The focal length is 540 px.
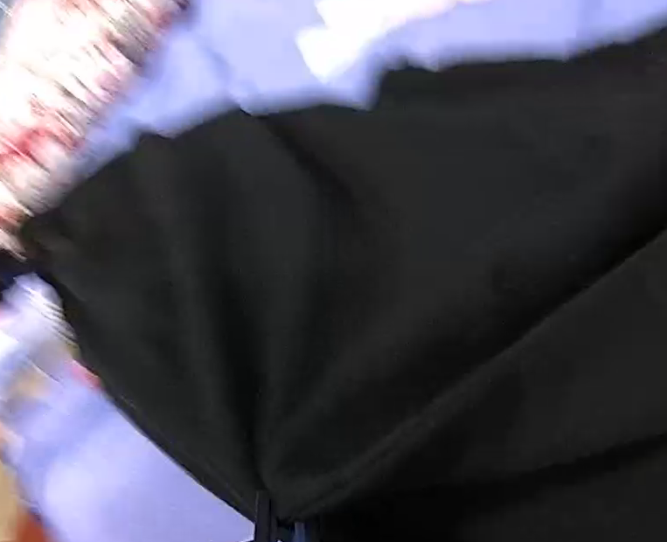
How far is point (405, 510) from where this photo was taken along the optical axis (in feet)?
0.474

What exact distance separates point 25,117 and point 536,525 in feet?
2.454

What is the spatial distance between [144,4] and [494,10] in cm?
57.9

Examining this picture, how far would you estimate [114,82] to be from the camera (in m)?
0.673

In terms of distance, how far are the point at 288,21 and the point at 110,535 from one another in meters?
0.454

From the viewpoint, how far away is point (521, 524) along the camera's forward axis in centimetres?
12.7

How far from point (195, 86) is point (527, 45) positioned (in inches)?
15.00

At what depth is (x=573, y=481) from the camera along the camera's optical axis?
127 mm

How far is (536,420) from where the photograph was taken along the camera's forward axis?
0.436 ft

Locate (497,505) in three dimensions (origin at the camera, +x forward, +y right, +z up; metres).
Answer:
(0.133, 0.046, -0.062)

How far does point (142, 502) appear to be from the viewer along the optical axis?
8.25 inches

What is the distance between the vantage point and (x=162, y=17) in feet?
2.332

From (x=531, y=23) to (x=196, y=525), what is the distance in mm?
308

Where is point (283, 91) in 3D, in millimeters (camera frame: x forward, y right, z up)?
(408, -37, 143)

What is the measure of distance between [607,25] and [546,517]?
240 millimetres

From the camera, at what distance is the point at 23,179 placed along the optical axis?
1.995ft

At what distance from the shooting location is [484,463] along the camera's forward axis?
0.135 metres

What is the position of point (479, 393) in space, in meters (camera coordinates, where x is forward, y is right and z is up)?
(0.136, 0.039, -0.031)
